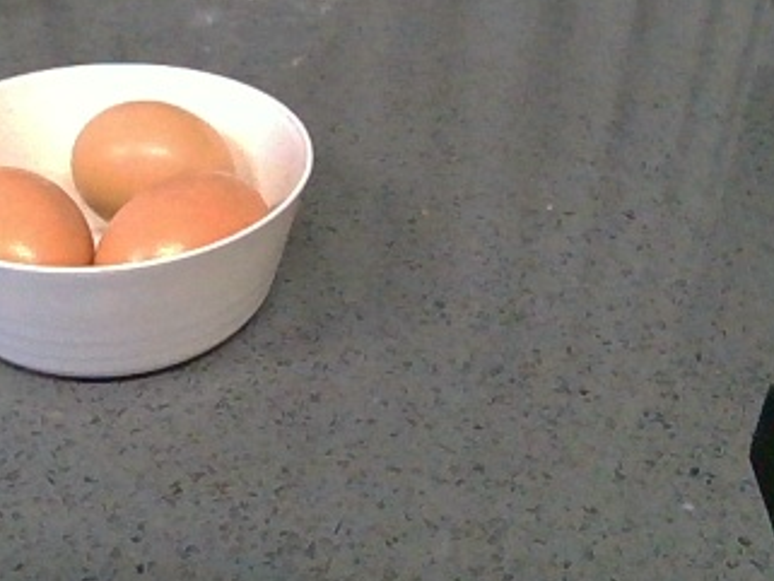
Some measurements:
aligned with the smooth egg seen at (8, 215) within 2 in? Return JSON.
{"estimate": false}
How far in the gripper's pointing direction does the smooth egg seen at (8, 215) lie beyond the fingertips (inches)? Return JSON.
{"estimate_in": 5.5}
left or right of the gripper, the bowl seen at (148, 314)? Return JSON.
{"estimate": "left"}
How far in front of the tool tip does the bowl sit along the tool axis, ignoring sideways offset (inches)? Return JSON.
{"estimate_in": 4.5}
